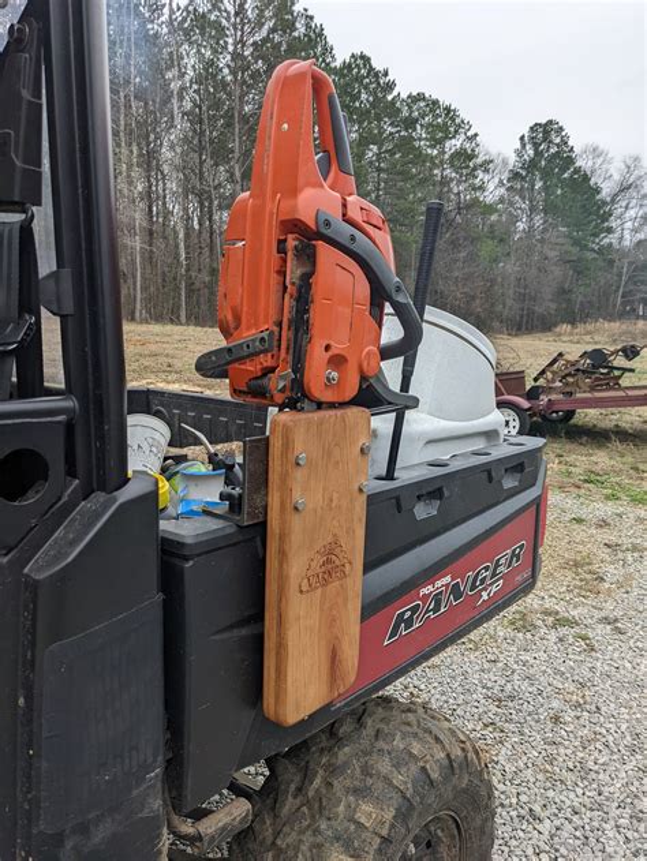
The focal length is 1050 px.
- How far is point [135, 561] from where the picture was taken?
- 4.3 feet
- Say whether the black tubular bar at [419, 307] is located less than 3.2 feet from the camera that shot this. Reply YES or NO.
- NO
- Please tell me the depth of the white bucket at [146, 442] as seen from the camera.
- 6.8 feet
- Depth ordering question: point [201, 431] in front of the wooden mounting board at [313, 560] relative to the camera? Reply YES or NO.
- NO
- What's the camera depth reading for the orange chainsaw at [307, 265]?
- 4.8 feet
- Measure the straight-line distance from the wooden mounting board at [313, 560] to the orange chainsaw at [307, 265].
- 1.4 feet
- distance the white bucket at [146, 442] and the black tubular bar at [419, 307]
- 2.1 feet
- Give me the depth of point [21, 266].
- 4.2 feet
